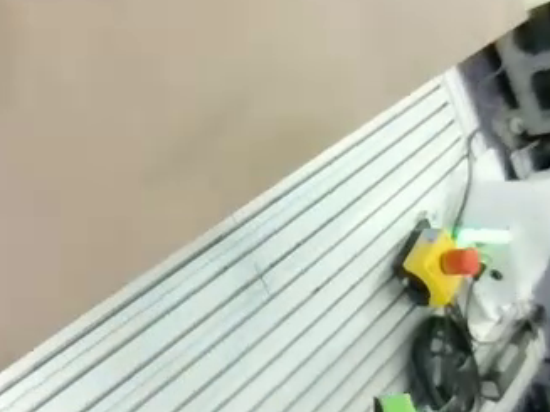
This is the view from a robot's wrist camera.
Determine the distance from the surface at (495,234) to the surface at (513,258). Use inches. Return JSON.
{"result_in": 1.8}
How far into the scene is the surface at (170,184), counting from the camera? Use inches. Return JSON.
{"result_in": 17.5}
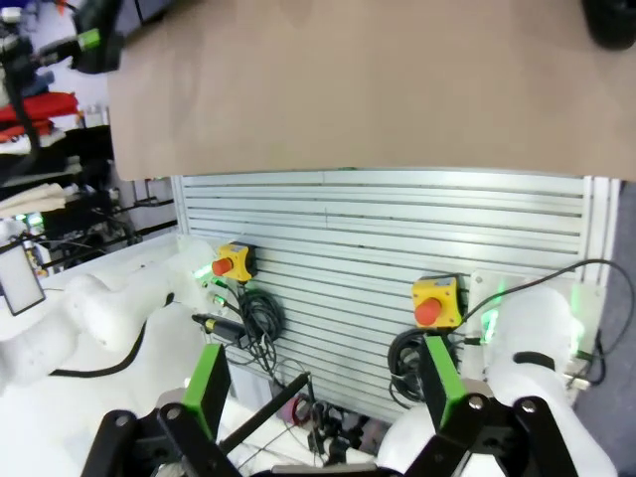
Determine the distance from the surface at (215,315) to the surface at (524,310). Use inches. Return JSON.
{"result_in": 32.4}
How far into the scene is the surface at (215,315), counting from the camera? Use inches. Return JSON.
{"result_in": 40.2}
